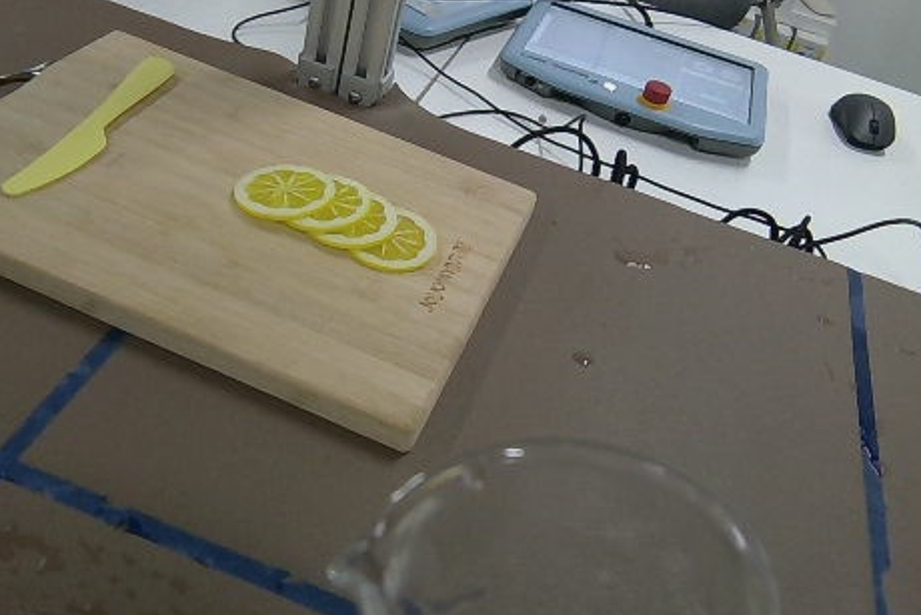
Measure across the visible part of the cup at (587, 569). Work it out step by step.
Physical span ≈ 20.6 cm
Edges: (329, 569), (767, 569)
Span in pixels = 767 − 329 = 438 px
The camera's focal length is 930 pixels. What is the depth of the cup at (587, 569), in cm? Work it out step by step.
Distance = focal length × physical span ÷ span in pixels = 930 × 20.6 ÷ 438 = 43.7 cm
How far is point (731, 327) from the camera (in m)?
0.590
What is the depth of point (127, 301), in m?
0.462
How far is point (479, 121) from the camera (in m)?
0.933
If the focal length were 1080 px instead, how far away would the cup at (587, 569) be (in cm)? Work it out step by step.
Distance = focal length × physical span ÷ span in pixels = 1080 × 20.6 ÷ 438 = 50.8 cm
